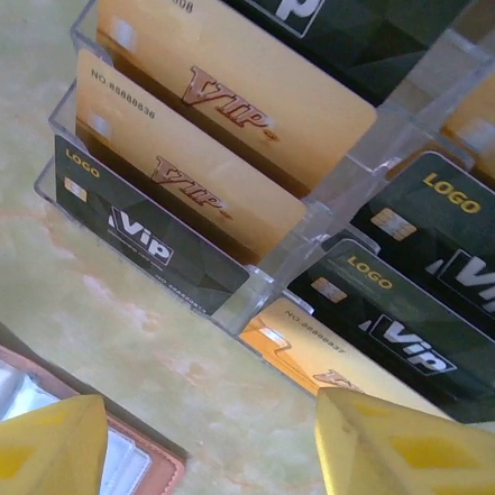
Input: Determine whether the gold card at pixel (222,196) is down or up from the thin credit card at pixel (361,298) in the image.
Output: up
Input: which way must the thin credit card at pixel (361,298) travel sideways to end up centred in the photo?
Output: left
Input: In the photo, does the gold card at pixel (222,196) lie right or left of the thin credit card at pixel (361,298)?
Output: left
